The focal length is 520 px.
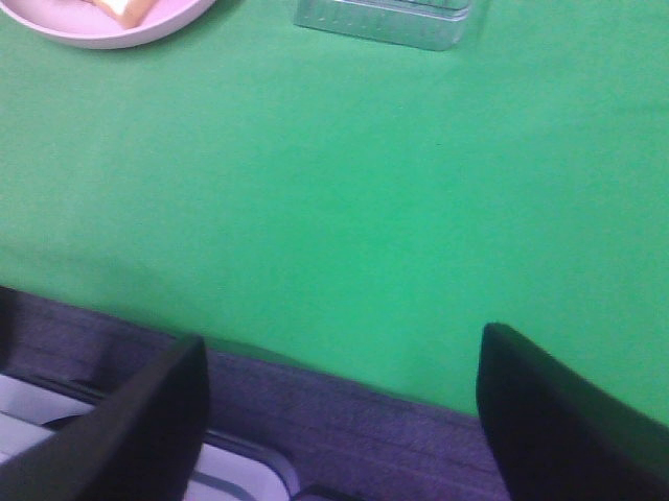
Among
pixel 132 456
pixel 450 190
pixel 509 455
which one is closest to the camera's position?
pixel 132 456

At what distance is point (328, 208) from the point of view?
0.349 meters

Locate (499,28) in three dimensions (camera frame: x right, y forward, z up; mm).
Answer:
(117, 374, 145)

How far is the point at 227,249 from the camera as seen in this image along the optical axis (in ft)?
1.134

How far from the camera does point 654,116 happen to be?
35.1 cm

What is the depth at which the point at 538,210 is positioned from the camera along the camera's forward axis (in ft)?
1.114

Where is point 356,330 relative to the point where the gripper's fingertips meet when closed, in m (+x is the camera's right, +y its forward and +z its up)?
(0.014, 0.206, -0.031)

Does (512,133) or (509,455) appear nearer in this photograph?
(509,455)

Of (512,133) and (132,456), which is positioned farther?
(512,133)

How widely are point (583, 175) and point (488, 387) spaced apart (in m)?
0.275

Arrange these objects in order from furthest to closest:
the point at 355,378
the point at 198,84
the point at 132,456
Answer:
the point at 198,84
the point at 355,378
the point at 132,456

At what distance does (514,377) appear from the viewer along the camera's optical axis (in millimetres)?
98

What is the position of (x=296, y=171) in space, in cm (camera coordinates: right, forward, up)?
(-2.6, 35.7, 4.1)

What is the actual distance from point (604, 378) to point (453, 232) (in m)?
0.123

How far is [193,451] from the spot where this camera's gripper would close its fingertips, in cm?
3.4

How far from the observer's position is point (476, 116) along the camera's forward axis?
1.177 feet

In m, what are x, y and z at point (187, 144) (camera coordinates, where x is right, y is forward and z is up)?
(-0.103, 0.367, 0.061)

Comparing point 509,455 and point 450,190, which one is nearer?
point 509,455

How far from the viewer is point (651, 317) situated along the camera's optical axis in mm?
319

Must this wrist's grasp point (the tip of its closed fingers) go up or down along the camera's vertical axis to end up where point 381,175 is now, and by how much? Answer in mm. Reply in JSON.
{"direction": "up", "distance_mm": 69}

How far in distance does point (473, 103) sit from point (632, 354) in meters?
0.187

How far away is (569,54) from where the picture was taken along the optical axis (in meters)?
0.366

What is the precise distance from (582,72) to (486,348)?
31.6cm

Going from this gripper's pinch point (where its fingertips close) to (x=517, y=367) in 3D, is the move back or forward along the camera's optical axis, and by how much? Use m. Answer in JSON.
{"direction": "back", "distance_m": 0.023}

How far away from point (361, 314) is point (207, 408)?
0.216 m

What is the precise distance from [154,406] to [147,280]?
0.272 meters

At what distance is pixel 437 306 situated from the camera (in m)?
0.328
